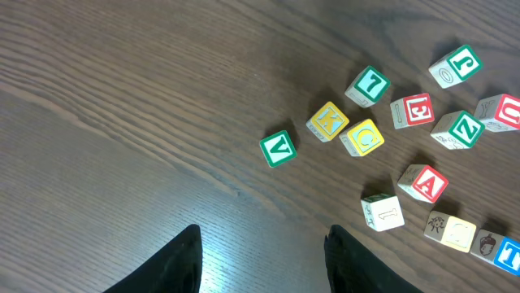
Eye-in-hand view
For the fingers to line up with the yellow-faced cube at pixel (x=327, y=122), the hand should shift 2.7 inches to the right.
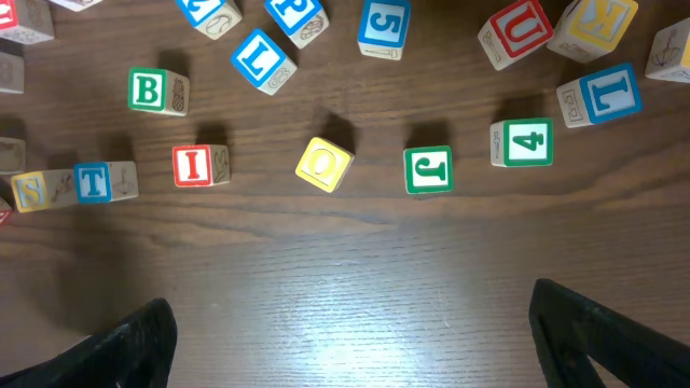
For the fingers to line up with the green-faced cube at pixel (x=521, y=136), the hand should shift 4.5 inches to the right.
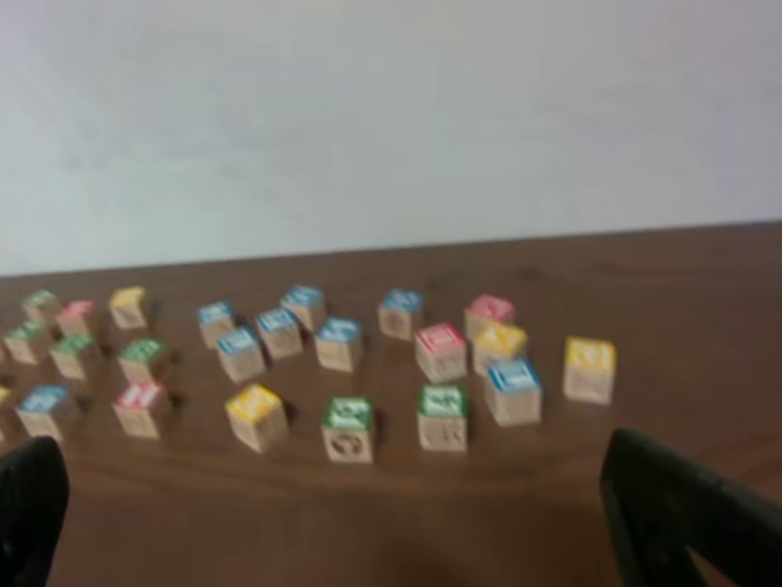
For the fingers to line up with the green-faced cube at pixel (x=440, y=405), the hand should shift 3.0 inches to the right.
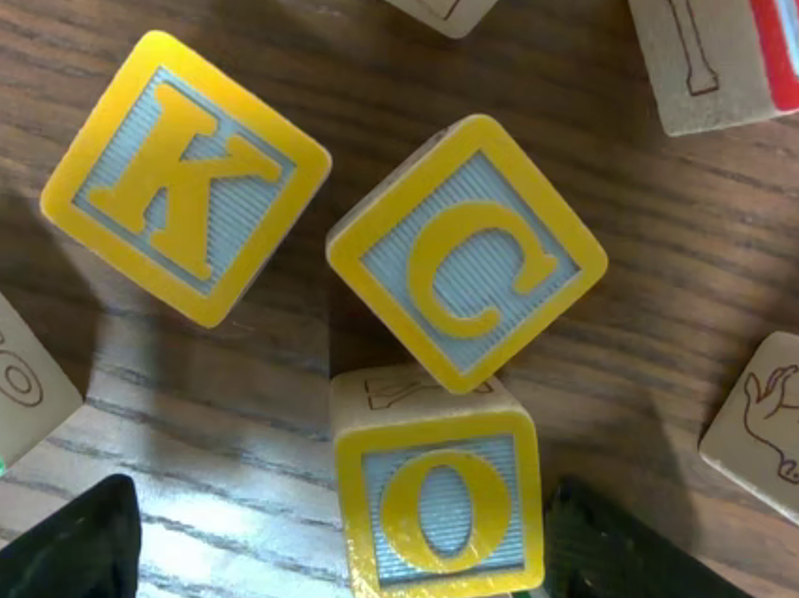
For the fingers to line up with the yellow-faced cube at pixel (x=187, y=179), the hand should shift 0.8 inches to the left.
